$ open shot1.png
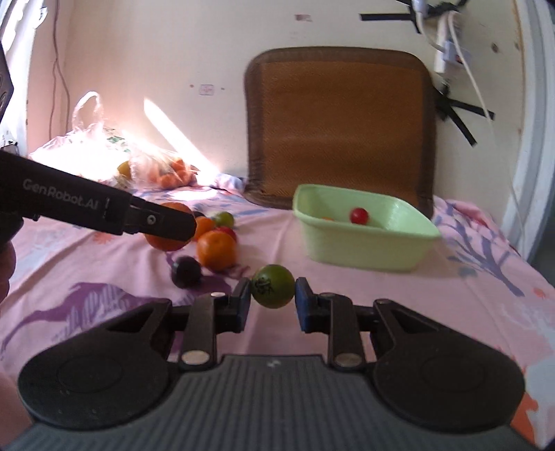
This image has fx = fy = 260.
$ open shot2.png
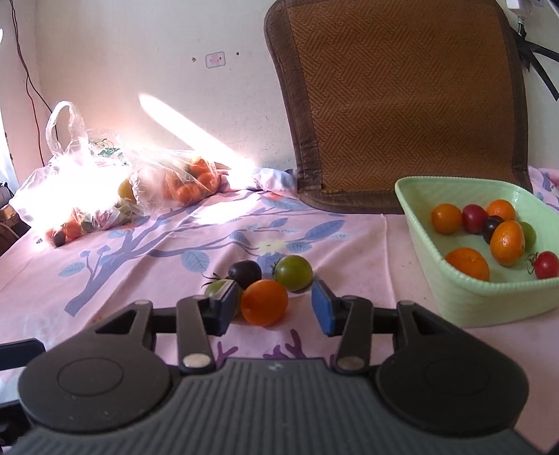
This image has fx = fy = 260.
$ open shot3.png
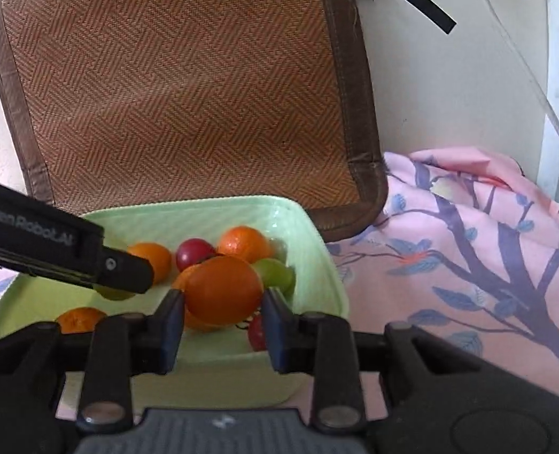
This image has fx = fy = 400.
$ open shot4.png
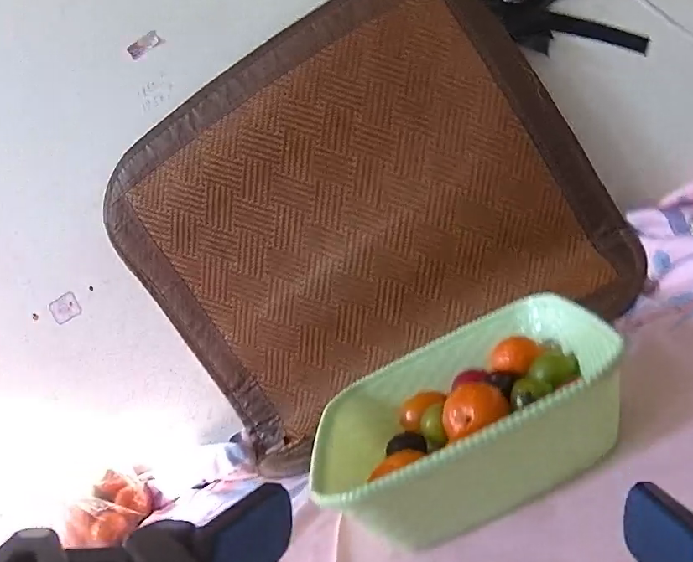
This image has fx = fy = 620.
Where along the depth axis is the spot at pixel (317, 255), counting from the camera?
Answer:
Looks like 54.2 centimeters.
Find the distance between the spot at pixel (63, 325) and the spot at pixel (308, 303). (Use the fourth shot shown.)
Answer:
Straight line: 26.2 centimeters.
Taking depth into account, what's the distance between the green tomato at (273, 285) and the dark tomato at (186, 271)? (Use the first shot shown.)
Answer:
That's roughly 11.5 centimeters.
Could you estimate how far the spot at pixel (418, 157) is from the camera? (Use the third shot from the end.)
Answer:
Maybe 32.3 centimeters.
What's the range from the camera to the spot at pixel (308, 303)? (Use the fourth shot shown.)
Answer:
Roughly 54.9 centimeters from the viewpoint.
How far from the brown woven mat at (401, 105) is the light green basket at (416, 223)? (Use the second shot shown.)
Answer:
22.8 centimeters
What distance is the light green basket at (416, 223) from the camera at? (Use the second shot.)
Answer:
I'd say 15.6 centimeters.
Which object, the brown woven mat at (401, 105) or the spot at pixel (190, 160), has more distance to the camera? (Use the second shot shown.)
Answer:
It's the spot at pixel (190, 160).
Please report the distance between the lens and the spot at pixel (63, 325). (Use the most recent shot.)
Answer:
The camera is 59.4 centimeters from the spot at pixel (63, 325).
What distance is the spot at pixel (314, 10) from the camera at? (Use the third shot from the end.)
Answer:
26.2 centimeters or so.
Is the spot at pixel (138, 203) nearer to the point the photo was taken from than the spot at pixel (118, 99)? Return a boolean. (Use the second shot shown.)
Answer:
True
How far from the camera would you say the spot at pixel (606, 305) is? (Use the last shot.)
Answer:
Somewhere near 46.1 centimeters.
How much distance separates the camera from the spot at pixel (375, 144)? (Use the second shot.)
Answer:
The depth is 33.8 centimeters.
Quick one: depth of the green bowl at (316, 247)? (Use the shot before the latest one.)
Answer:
That's 22.2 centimeters.
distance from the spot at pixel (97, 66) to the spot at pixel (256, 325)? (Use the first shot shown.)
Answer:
It comes to 79.7 centimeters.
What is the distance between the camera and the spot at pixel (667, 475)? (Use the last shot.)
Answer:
That's 24.5 centimeters.
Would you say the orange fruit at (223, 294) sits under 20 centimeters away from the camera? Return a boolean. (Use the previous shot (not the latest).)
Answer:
True
